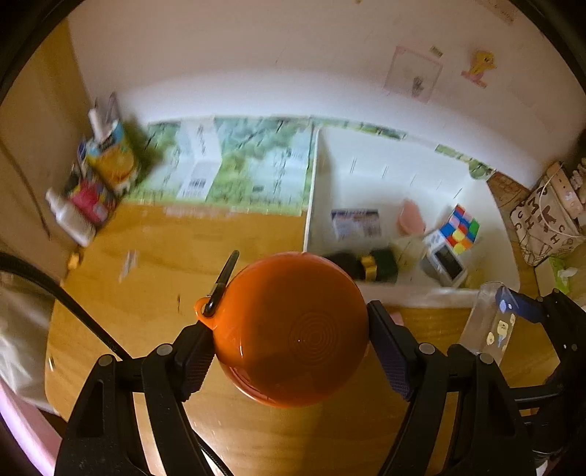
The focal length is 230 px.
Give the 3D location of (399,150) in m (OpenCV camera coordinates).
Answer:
(0.168, -0.150, 0.308)

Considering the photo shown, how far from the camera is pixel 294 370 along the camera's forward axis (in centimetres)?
8.5

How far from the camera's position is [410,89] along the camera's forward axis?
0.721ft

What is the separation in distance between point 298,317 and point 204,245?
24.0 cm

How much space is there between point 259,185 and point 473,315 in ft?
1.08

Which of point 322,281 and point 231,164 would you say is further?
point 231,164

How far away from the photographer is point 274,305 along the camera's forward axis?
0.288ft

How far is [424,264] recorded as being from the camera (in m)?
0.27

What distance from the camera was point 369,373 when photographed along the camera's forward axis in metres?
0.22

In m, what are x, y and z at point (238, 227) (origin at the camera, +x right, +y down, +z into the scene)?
(-0.078, -0.024, 0.308)

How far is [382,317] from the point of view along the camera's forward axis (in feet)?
0.31

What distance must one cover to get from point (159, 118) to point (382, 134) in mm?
367

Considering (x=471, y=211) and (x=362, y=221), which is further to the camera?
(x=471, y=211)

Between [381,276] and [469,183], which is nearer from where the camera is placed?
[381,276]

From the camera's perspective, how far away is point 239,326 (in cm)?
8.3

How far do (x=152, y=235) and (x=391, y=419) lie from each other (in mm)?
416

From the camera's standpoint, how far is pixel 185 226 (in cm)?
30.6
